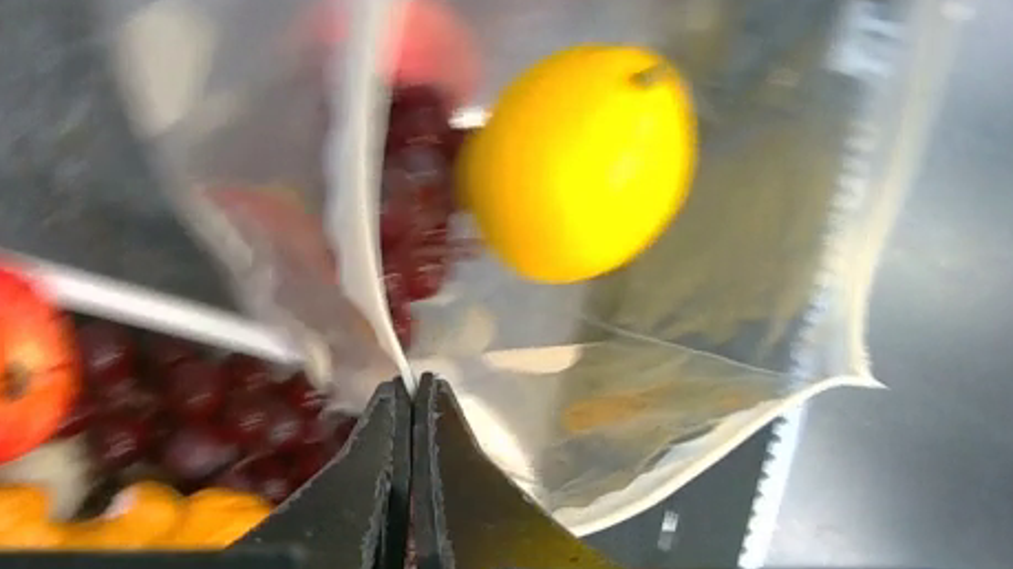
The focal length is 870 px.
Operator: What width must the gripper clear to close on the yellow lemon @ <579, 164> in centimetres? Just the number.
Robot: 7.5
